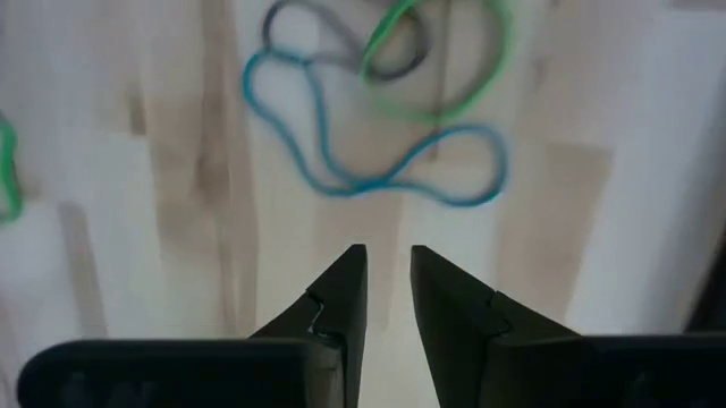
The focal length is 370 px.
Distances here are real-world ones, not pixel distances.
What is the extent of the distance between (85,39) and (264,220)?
0.402ft

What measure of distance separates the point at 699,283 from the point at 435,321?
164mm

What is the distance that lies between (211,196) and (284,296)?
6.7 cm

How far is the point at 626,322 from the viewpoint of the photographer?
0.588 feet

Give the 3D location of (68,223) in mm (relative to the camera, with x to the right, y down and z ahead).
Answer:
(-170, 12, 213)

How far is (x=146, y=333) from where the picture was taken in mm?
230

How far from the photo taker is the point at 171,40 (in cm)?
17.1

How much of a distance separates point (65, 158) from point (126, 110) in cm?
5.0

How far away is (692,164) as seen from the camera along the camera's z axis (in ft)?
0.504

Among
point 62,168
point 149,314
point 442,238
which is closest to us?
point 442,238

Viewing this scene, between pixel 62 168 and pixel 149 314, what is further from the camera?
pixel 149 314

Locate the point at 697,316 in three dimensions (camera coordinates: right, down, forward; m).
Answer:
(0.156, 0.053, 0.170)

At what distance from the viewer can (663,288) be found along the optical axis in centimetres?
17.1

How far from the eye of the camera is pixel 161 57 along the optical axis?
0.174 meters

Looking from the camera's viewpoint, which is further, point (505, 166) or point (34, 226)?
point (34, 226)

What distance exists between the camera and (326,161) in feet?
0.583

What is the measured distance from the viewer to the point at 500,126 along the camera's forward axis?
0.527 ft
